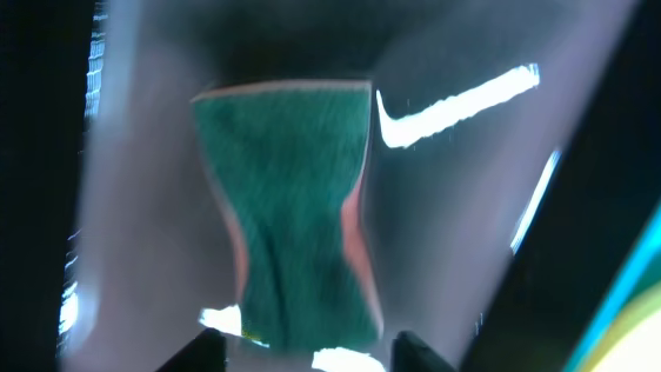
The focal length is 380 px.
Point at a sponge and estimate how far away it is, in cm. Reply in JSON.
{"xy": [282, 130], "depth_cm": 11.4}
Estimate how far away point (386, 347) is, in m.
0.17
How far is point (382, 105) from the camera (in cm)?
13.7
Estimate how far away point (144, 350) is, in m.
0.17
